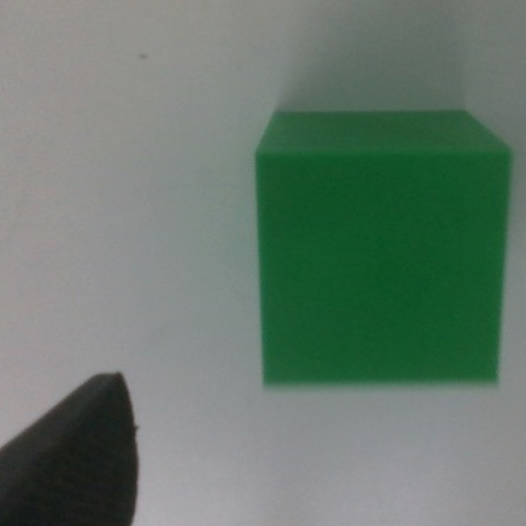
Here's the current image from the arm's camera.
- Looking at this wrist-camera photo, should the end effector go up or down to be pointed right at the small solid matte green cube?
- Up
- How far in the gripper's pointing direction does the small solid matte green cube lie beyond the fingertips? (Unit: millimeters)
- 25 millimetres
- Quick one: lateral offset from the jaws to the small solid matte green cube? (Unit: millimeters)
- 4 millimetres to the right
